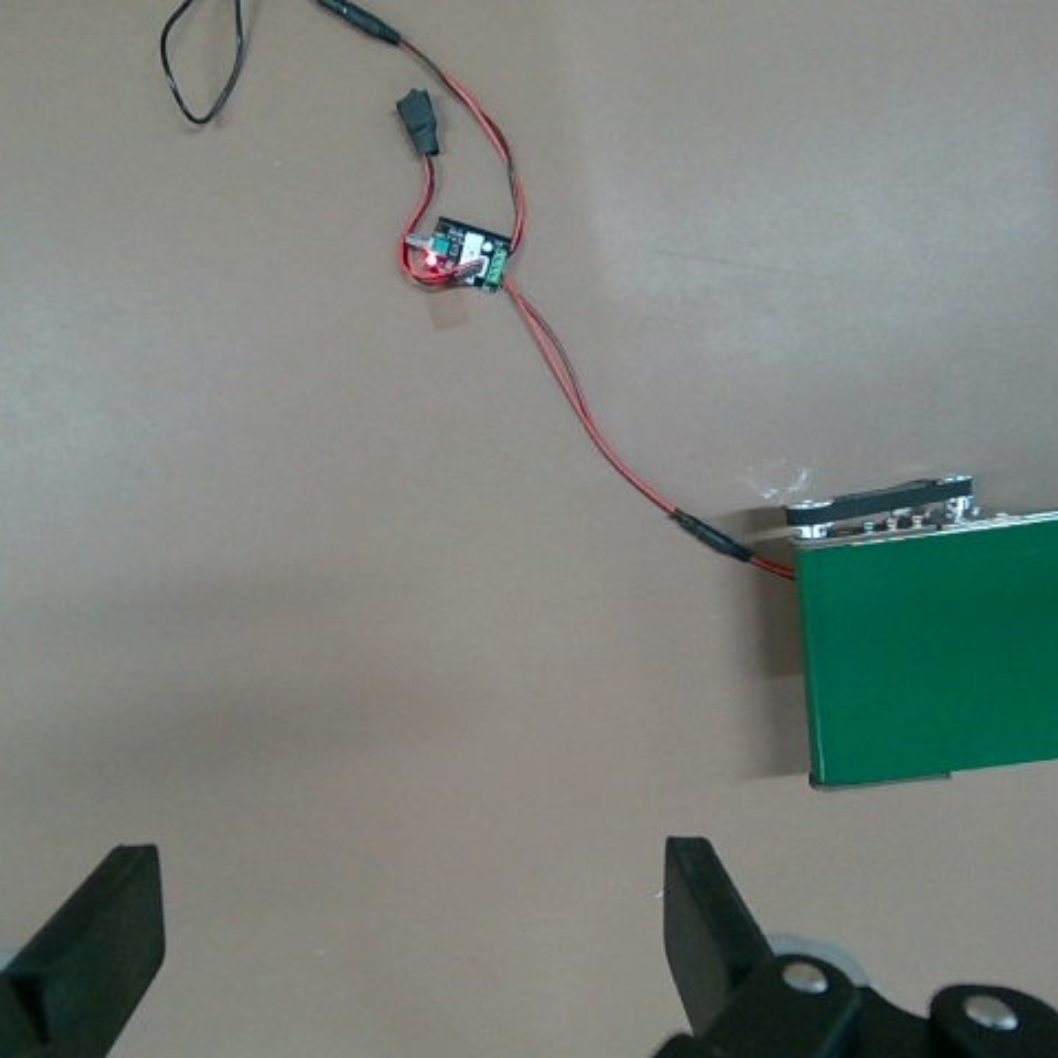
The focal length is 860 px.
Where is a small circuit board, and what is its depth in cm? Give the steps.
Pixel: (457, 243)
Edge pixels: (431, 242), (504, 267)
Size in the image = sqrt((504 - 431)**2 + (267 - 242)**2) = 77 px
Actual size ~ 4.9 cm
Distance from the camera = focal length * actual size / size in the image = 860 * 4.9 / 77 = 54.7 cm
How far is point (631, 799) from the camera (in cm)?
59.9
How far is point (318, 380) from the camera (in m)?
0.564
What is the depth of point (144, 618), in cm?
59.2
